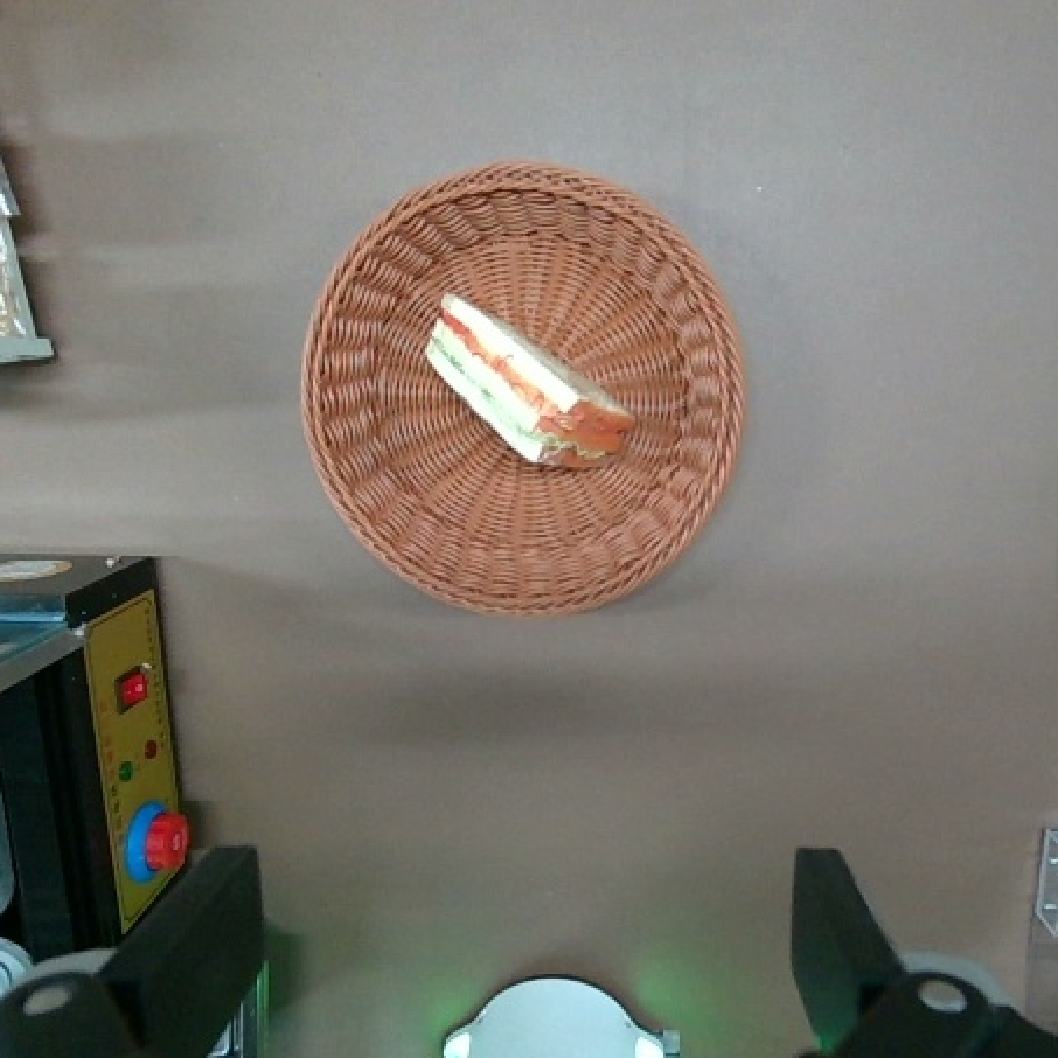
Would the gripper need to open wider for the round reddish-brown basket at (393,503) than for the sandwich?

yes

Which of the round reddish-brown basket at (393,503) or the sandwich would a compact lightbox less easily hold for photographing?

the round reddish-brown basket

